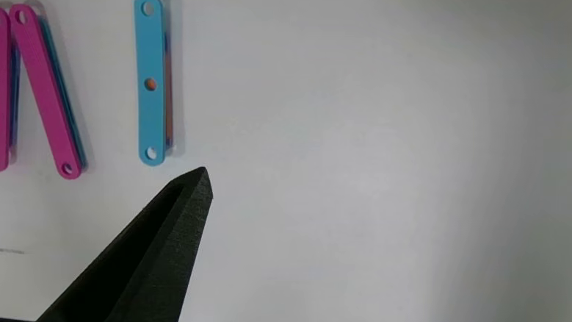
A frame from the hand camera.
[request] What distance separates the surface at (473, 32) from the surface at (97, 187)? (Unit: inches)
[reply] About 12.3 in apart.
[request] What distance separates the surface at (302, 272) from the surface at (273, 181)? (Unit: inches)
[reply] About 3.0 in apart.
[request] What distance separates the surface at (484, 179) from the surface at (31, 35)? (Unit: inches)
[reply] About 13.2 in apart.
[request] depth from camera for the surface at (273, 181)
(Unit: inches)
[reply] It's 14.2 in away.
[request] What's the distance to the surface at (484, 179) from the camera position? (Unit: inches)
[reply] 12.1 in from the camera.
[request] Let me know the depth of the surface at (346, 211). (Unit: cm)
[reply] Depth: 34.7 cm.
